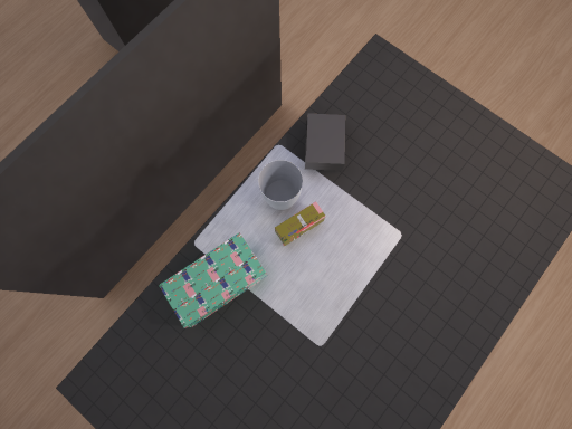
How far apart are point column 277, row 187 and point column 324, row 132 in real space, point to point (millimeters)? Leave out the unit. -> 164
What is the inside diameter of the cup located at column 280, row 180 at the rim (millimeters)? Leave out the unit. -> 90
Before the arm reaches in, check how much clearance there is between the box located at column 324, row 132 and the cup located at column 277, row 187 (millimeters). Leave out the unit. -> 40
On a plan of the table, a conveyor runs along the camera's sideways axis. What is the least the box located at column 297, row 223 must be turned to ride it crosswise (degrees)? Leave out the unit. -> 58
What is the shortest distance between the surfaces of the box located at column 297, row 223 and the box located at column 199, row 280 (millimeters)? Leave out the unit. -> 67
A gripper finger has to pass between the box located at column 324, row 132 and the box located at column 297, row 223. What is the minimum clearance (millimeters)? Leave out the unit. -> 92
